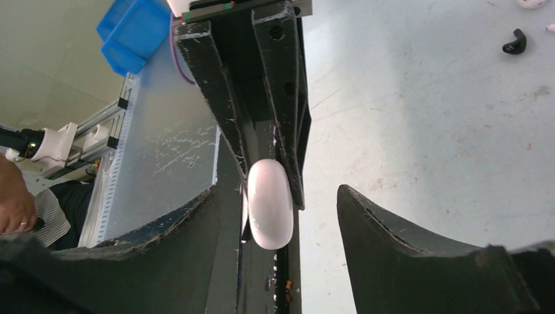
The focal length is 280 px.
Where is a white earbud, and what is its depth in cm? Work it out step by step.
Pixel: (268, 192)
Edges: (266, 159), (273, 249)
Size in the image = √((273 − 266)² + (249 − 159)²) = 90 px
Actual size ≈ 5.3 cm
Distance = focal length × actual size / size in the image = 280 × 5.3 / 90 = 16.5 cm
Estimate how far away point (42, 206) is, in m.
0.895
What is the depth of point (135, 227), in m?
0.562
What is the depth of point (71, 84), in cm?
153.3
